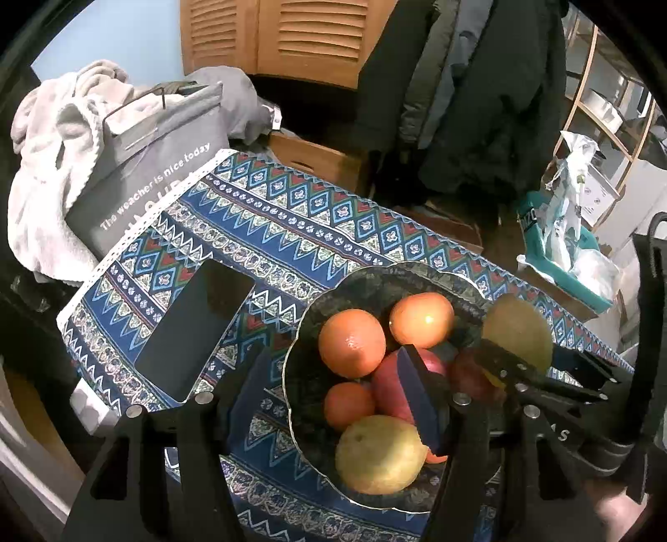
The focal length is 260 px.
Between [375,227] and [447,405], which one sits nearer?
[447,405]

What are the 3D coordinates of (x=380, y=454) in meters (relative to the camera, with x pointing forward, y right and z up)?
(0.139, 0.032, -0.114)

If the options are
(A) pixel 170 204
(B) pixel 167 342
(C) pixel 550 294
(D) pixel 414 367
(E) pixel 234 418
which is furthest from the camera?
(C) pixel 550 294

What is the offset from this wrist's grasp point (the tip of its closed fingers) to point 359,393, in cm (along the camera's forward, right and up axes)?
(6.9, 2.3, -6.0)

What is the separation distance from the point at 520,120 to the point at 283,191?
1.777 feet

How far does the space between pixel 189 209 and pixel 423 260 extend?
32.8cm

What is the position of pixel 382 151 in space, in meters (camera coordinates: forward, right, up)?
(0.522, 0.115, 0.294)

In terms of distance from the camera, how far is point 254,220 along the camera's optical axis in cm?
32.8

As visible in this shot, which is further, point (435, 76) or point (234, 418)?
point (435, 76)

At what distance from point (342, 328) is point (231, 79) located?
0.682 m

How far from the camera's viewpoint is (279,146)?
2.473 feet

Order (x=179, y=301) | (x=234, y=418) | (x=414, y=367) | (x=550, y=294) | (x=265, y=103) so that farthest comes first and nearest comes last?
(x=265, y=103) > (x=550, y=294) > (x=179, y=301) > (x=414, y=367) > (x=234, y=418)

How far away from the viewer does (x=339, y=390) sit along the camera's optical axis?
0.668ft

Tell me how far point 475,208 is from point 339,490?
88.5 centimetres

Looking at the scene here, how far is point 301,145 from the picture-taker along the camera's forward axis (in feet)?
2.374

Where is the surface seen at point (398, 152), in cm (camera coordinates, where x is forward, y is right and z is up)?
(53.5, 15.7, 30.2)

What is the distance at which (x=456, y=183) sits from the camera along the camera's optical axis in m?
0.483

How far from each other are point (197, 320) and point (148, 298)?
78mm

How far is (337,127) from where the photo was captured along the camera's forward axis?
0.731m

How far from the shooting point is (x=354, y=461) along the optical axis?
14.1cm

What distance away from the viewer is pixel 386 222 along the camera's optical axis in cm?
33.3

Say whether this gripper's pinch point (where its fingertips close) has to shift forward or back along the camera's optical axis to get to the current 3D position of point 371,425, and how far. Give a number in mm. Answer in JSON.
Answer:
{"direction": "forward", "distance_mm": 26}

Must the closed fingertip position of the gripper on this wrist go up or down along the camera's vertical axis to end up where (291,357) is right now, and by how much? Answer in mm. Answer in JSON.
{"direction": "down", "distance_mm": 29}

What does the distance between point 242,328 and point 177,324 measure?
0.073 m

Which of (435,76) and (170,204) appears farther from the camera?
(435,76)

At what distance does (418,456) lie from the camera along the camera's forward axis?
143 mm

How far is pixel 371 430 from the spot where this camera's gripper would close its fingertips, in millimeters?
75
